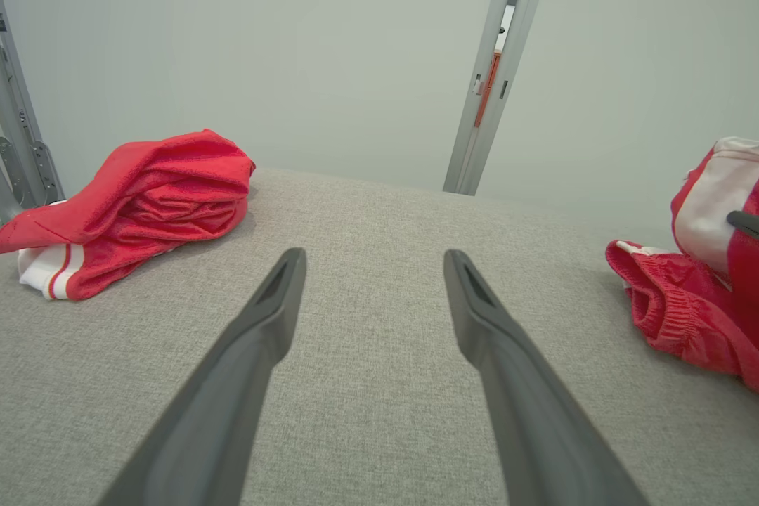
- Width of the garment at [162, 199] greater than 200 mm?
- No.
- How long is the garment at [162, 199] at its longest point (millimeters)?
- About 190 mm.
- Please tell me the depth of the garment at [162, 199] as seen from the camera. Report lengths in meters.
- About 0.264 m.
